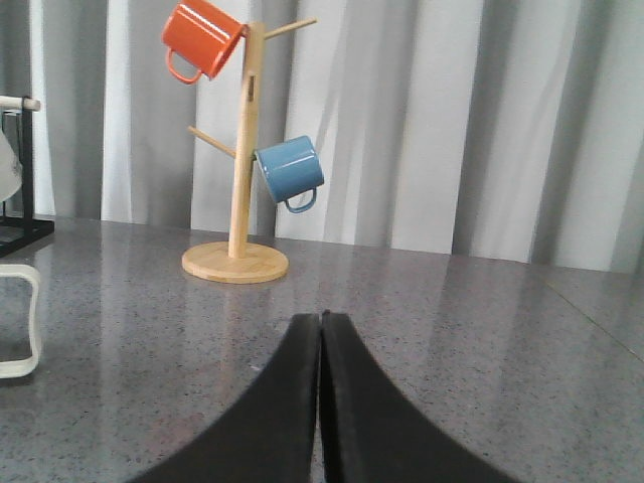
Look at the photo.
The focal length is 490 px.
Query: Distance of the wooden mug tree located at [238, 151] from the lens? Answer in m. Leave out the unit.
Result: 0.608
Query: The surface at [448, 414] is how far from the camera? Answer in m. Leave out the unit.
Result: 0.364
Query: Depth estimate for the surface at [292, 290], please. Answer in m. Leave out the unit.
Result: 0.568
